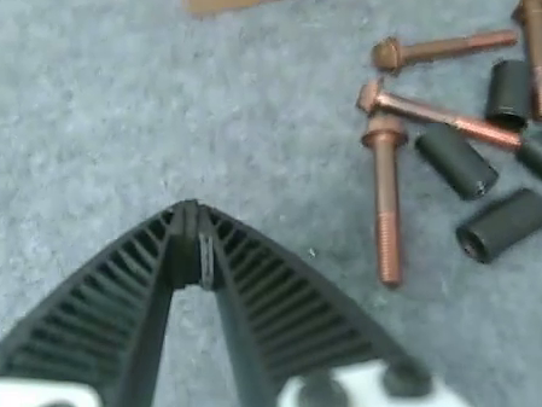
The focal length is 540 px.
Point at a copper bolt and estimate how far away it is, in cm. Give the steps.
Position in the image: (384, 135)
Opposite edges: (378, 271), (385, 115)
Apparent span = √((385 − 378)² + (271 − 115)²) = 156 px
True span ≈ 7.1 cm
Distance from the camera = focal length × true span ÷ apparent span = 540 × 7.1 ÷ 156 = 24.6 cm
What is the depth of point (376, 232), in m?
0.234
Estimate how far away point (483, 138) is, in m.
0.251
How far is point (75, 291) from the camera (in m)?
0.098
